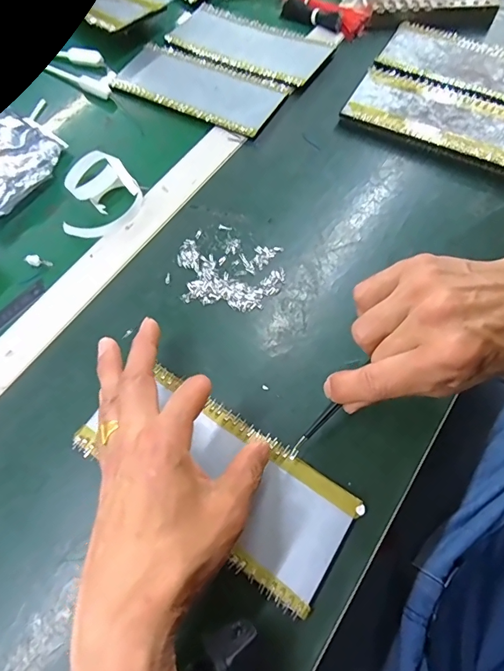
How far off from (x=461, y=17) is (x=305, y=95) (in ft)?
0.71

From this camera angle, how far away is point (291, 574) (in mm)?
267

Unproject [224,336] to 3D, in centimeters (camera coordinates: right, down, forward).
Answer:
(-2.3, 0.1, 34.5)

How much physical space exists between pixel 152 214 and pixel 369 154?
0.23 metres

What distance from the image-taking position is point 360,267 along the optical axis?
0.37 meters

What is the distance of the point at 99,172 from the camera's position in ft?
1.35

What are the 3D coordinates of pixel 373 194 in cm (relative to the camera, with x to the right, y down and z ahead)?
(11.9, -13.9, 40.1)

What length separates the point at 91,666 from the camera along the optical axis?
17.9cm

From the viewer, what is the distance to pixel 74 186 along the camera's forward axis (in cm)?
40.7

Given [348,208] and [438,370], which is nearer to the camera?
[438,370]

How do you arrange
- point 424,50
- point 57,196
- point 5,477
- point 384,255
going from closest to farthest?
point 5,477
point 384,255
point 57,196
point 424,50

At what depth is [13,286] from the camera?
38.3 cm

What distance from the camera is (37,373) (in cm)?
33.9

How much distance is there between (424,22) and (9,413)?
2.001 feet

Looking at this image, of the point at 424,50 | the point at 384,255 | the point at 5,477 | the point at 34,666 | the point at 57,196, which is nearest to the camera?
the point at 34,666

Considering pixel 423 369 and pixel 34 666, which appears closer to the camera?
pixel 423 369

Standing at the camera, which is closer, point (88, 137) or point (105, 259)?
point (105, 259)

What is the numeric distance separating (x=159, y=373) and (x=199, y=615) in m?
0.17

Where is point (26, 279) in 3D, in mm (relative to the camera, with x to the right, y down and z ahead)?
(-211, -52, 383)

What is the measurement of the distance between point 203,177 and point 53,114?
0.20 meters

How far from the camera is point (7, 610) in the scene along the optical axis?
0.884ft

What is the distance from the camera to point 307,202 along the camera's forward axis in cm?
39.9

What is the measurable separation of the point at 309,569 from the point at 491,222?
33.8 cm
